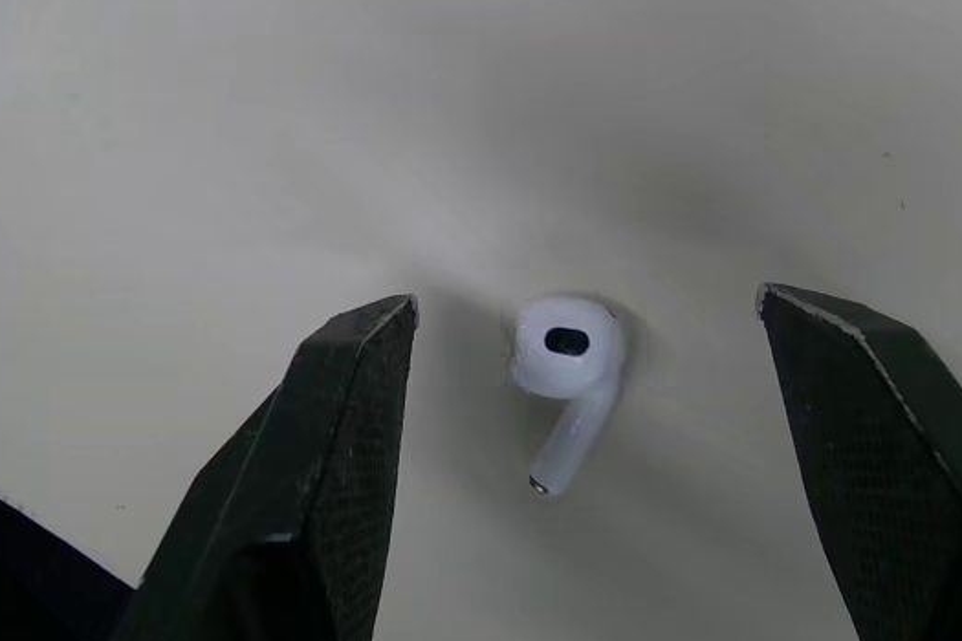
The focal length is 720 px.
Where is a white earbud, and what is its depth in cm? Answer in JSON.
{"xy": [572, 345], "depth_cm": 11.9}
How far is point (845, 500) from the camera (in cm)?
7.6
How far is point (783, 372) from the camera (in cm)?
9.6
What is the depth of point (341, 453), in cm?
6.6
